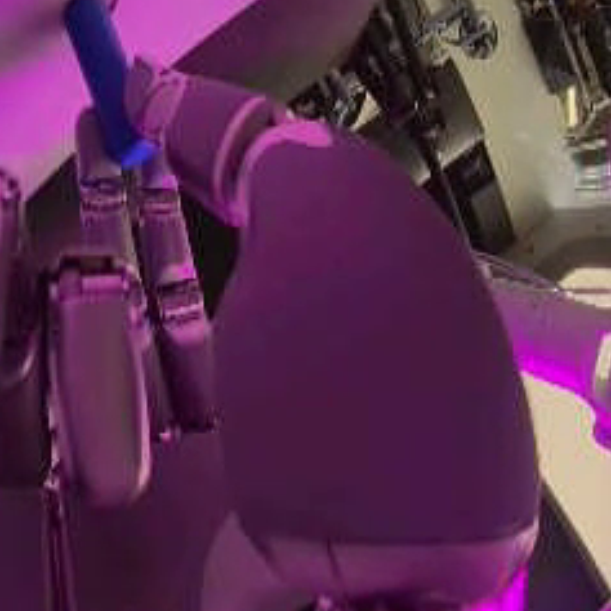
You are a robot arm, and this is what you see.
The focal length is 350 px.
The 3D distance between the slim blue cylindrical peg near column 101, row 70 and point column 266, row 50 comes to 23.1 cm.
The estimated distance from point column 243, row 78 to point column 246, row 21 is 11.5 cm.
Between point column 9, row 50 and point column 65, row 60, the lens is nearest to point column 9, row 50.
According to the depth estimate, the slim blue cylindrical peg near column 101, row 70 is 8.6 cm from the camera.
